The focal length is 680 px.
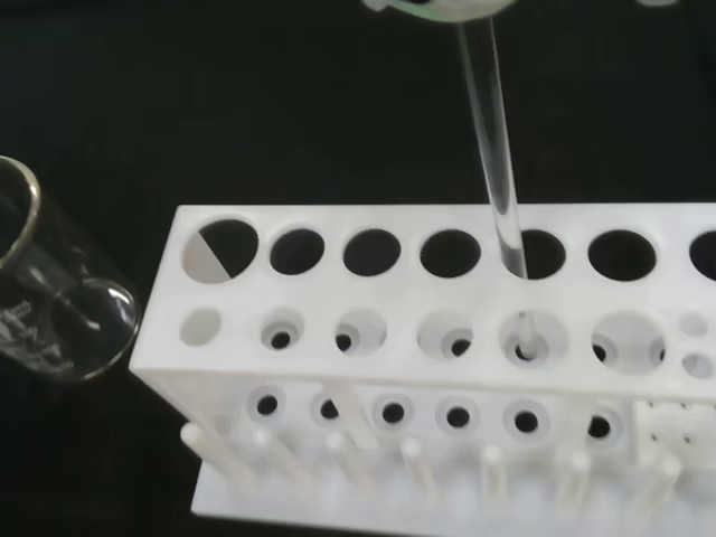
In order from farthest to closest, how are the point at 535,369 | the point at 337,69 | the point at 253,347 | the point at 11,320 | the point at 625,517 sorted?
the point at 337,69 → the point at 11,320 → the point at 625,517 → the point at 253,347 → the point at 535,369

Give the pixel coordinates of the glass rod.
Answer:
(495, 157)

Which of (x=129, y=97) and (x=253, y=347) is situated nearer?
(x=253, y=347)

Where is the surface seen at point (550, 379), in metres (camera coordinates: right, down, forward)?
(0.058, 0.034, 0.211)

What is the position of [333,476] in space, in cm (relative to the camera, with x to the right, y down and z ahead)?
(-1.2, 8.8, 29.1)

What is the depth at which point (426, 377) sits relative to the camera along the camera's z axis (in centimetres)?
21.8

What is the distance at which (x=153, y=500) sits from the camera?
12.00 inches

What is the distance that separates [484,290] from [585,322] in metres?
0.034

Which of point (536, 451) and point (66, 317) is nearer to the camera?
point (536, 451)

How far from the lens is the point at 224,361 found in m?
0.235

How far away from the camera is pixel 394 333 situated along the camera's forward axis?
22.8 cm

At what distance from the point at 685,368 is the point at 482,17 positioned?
13.1 centimetres

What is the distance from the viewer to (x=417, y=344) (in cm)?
22.7

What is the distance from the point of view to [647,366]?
0.288m

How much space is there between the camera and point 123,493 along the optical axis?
30.9cm

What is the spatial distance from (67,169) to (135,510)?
0.219 meters

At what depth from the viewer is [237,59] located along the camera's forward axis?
1.461 feet

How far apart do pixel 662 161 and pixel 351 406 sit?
21.4cm
